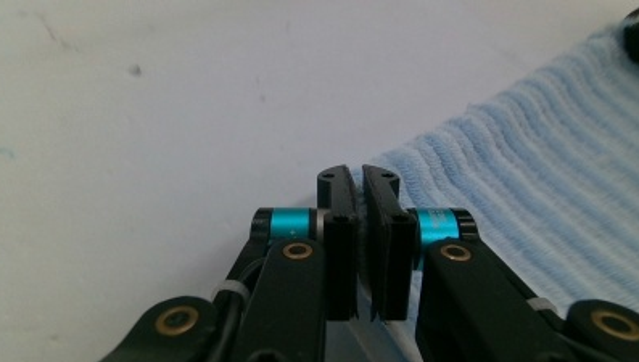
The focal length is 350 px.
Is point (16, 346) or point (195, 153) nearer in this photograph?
point (16, 346)

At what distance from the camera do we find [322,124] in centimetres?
15.2

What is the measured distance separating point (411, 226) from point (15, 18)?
0.205 meters

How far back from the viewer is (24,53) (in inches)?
5.95

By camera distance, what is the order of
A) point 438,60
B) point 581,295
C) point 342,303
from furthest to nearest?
1. point 438,60
2. point 581,295
3. point 342,303

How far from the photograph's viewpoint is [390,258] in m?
0.078

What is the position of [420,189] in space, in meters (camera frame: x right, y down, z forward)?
(0.036, 0.003, 0.125)

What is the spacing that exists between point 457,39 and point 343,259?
183mm

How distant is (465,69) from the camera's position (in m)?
0.191

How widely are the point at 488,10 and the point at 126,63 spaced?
0.227 metres

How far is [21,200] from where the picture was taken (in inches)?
4.45

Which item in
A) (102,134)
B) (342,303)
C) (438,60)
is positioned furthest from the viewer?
(438,60)

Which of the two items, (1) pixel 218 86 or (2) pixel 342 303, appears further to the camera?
(1) pixel 218 86

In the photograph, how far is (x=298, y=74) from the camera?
0.553ft

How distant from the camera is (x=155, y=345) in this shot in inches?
1.95

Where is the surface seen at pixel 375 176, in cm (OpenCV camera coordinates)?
(1.6, -0.1, 9.9)

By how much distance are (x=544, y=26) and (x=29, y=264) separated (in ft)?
0.993

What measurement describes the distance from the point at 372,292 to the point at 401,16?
0.606ft

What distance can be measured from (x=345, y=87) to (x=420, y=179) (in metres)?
0.065

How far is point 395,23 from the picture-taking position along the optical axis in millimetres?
209

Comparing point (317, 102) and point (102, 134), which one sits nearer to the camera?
point (102, 134)

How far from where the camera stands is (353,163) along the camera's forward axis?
142 millimetres

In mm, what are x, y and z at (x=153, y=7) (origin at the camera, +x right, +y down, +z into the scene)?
(-89, -93, 184)
